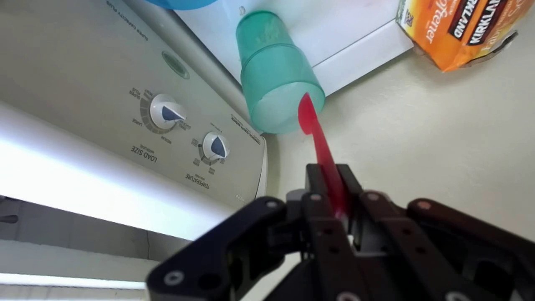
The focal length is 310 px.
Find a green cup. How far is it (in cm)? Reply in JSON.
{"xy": [279, 78], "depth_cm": 31.4}
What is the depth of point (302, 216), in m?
0.115
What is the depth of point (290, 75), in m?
0.314
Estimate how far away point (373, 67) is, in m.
0.543
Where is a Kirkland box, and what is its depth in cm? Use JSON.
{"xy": [461, 29], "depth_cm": 36.1}
